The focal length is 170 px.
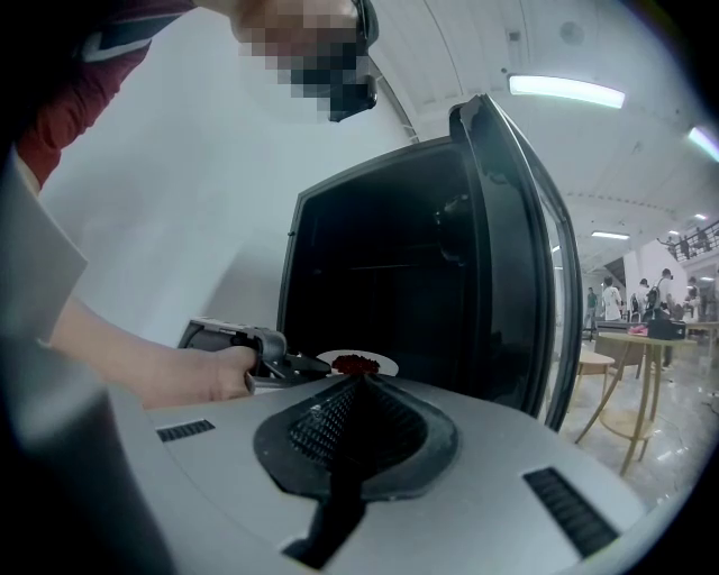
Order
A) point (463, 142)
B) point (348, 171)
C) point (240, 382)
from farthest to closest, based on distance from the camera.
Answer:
1. point (348, 171)
2. point (463, 142)
3. point (240, 382)

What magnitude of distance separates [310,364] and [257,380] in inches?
3.53

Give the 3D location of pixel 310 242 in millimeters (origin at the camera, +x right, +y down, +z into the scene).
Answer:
(-120, -106, 392)

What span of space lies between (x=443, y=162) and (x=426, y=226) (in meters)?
0.207

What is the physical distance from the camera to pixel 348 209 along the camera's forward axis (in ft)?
1.251

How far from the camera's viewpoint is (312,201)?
36.5cm

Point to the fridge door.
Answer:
(529,258)

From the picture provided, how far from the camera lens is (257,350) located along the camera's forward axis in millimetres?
183

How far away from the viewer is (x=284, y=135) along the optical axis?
53.3cm

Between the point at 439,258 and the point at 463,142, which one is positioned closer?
the point at 463,142

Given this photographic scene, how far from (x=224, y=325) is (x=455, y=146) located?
0.403 meters

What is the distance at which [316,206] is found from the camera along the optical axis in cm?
37.7

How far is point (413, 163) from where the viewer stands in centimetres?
23.7

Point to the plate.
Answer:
(380,361)

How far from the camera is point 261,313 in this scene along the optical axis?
460 mm

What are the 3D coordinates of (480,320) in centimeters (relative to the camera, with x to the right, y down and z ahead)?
(13.7, 3.9, 16.8)

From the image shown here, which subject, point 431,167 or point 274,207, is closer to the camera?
point 431,167

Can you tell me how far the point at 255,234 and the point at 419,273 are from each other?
0.545 meters

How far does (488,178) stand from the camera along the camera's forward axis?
16.4cm
